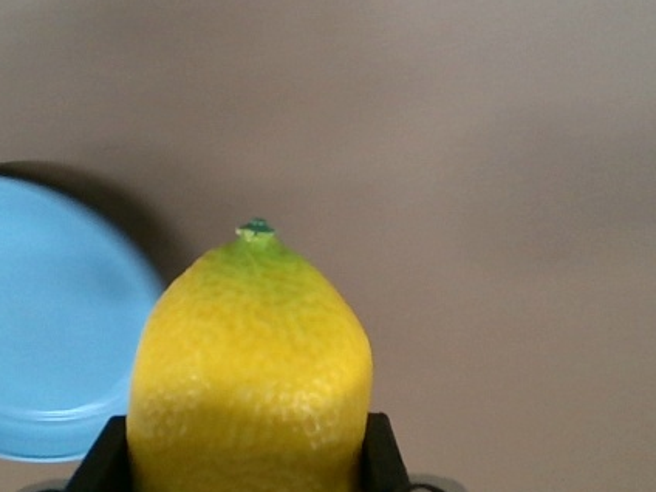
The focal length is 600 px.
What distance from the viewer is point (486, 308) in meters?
0.35

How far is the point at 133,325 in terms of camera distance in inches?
13.50

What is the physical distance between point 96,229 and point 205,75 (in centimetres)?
10.0

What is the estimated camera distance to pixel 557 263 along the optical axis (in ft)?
1.11

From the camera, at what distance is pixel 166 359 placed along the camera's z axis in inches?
5.15

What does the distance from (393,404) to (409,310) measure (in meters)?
0.07

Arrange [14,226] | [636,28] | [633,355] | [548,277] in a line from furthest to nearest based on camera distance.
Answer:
[633,355]
[548,277]
[14,226]
[636,28]

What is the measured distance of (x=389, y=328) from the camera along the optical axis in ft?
1.18

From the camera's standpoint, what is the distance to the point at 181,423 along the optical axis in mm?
126

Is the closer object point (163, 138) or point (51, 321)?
point (163, 138)

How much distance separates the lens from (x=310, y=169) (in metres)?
0.31

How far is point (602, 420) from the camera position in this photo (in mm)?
388

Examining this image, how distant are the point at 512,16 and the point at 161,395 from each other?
0.780ft

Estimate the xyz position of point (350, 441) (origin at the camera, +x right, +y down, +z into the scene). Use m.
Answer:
(0.005, 0.044, 0.136)

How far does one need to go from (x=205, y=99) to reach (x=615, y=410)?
12.16 inches

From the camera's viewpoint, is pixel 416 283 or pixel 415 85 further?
pixel 416 283

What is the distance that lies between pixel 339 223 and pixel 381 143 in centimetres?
5.0

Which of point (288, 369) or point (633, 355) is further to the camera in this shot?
point (633, 355)

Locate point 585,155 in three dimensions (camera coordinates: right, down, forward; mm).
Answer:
(130, -46, 309)

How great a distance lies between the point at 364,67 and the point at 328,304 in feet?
0.59

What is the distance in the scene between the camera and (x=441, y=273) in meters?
0.34

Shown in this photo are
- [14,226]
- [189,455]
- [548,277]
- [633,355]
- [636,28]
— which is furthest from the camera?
[633,355]

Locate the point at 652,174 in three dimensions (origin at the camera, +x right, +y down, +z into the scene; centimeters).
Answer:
(16.5, -3.7, 31.3)
